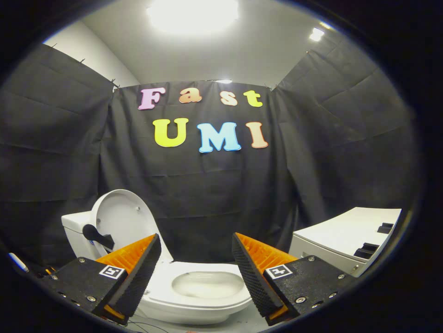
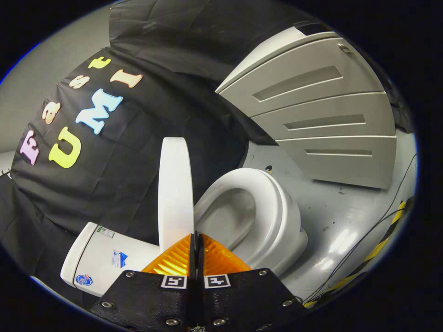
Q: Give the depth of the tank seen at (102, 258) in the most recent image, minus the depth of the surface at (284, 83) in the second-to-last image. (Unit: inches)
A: -42.1
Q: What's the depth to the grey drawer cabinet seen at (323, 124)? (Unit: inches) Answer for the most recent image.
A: 9.9
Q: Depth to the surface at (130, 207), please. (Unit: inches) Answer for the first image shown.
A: 18.2
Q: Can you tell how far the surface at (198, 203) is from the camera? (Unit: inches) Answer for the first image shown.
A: 44.4
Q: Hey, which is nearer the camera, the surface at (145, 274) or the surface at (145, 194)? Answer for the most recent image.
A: surface at (145, 274)
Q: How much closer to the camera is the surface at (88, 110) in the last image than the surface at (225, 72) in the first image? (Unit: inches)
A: 58.4
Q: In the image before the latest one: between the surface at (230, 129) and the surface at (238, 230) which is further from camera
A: surface at (230, 129)
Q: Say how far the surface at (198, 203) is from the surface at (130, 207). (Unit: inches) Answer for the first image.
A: 27.5
